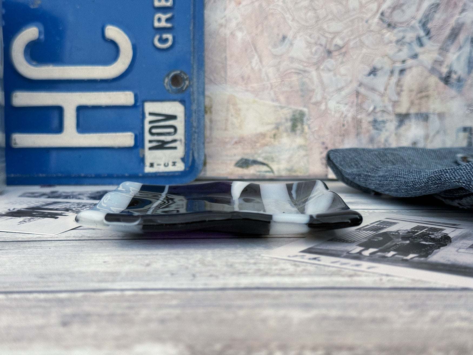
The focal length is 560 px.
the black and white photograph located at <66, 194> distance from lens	0.325 m
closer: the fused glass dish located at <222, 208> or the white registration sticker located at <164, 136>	the fused glass dish
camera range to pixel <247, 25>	0.375 m
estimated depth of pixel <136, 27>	0.356 m
